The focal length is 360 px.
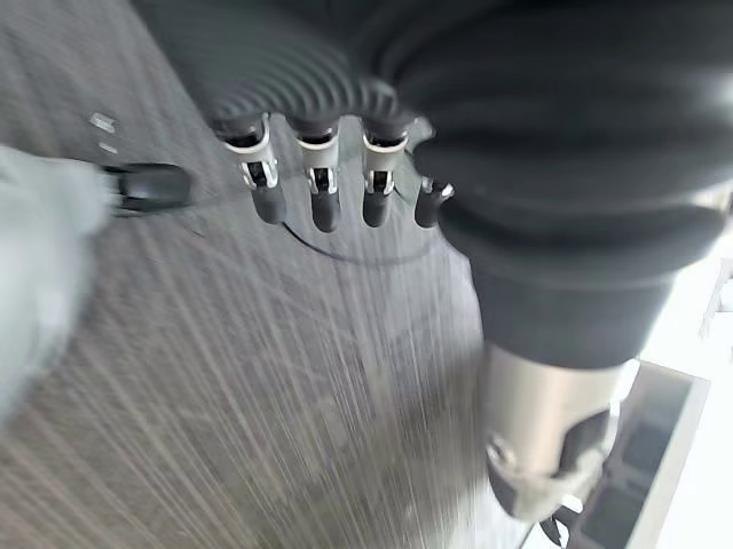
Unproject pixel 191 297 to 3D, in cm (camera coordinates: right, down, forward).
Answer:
(-34.7, 0.4, 68.9)

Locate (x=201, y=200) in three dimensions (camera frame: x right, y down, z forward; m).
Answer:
(-0.311, -0.173, 0.652)

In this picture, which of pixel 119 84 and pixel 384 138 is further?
pixel 119 84

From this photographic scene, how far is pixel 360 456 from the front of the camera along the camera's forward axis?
48.38 inches

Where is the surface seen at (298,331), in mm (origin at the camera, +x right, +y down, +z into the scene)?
(-185, 88, 890)

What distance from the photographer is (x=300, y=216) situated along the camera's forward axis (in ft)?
2.630

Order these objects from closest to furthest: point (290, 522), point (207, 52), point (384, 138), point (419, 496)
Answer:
1. point (207, 52)
2. point (384, 138)
3. point (290, 522)
4. point (419, 496)

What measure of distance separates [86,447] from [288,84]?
80.4 cm

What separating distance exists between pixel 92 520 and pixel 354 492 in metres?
0.795

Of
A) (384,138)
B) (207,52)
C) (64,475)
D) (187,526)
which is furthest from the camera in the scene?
(187,526)

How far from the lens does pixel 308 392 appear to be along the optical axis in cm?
97.5

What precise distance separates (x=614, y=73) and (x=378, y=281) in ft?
3.330

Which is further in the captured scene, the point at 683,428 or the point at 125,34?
the point at 683,428

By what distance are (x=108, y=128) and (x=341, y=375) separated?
768mm

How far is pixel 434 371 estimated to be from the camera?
4.722 feet

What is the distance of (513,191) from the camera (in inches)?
1.85

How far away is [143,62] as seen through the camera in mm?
537

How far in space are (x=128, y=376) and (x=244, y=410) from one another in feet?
0.873

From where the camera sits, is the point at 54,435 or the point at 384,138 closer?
the point at 384,138

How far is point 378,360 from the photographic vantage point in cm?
115.9

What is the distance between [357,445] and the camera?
1.201 m

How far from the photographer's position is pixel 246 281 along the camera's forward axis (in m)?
0.757

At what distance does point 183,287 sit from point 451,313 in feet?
3.277
